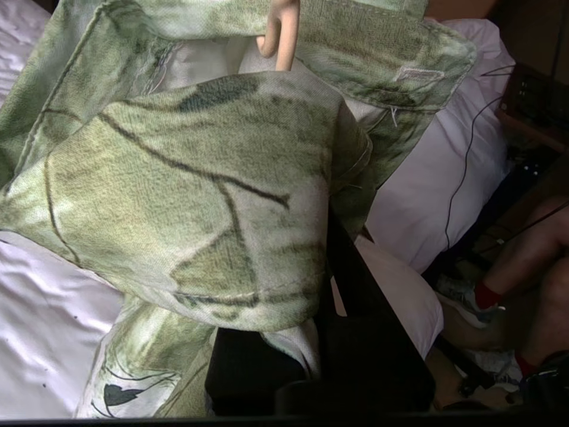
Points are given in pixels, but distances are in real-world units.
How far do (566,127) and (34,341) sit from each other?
108.7cm

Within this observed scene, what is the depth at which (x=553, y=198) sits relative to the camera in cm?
117.1

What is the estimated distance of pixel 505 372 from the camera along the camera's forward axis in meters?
1.233

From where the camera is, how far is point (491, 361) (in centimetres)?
126.1

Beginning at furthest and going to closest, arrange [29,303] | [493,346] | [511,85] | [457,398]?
[493,346] → [457,398] → [511,85] → [29,303]

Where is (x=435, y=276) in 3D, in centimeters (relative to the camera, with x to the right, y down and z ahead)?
(50.3, 21.1, 132.2)

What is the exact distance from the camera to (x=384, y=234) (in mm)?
1195

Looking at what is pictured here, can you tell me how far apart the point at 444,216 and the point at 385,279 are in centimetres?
62.0

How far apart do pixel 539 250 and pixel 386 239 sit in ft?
1.531

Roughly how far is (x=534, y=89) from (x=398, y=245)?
53.9cm

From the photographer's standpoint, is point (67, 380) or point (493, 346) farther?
point (493, 346)

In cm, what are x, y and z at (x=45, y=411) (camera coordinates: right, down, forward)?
(-22.3, 18.5, 33.4)

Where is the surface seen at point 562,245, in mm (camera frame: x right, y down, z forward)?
(825, 97, 1200)

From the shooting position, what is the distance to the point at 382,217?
1174 millimetres

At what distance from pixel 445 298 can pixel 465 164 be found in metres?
0.595

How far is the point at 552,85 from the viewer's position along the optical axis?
1111 mm

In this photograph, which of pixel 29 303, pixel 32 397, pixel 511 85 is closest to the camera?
pixel 32 397

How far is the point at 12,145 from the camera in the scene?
12.6 centimetres

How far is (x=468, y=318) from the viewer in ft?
4.681

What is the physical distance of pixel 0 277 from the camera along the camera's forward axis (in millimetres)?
403

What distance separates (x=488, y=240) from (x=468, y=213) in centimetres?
35.3

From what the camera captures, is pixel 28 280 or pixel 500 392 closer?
pixel 28 280

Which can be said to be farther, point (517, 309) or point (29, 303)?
point (517, 309)
